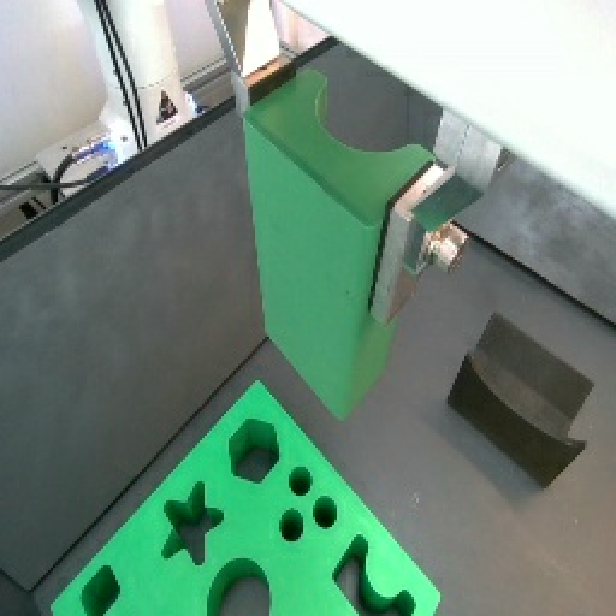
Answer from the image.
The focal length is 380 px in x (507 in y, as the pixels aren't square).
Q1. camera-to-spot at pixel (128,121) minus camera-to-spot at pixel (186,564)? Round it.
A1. Roughly 25 cm

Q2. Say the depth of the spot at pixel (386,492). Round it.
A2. Roughly 40 cm

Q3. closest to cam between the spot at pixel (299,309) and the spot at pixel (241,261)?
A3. The spot at pixel (299,309)

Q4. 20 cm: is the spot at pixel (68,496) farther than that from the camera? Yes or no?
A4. Yes

